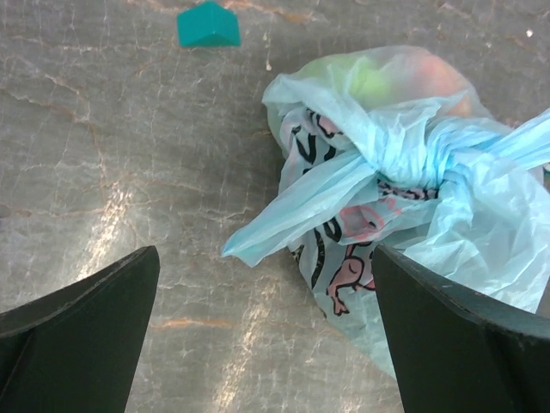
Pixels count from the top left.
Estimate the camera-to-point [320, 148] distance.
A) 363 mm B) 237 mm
B
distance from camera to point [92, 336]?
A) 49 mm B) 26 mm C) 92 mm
C
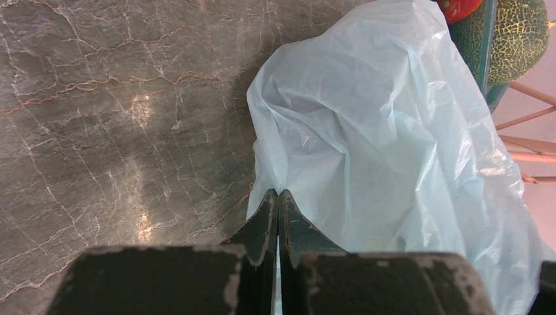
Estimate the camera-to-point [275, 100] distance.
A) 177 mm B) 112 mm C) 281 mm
A
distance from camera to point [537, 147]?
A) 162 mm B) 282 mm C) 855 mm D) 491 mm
D
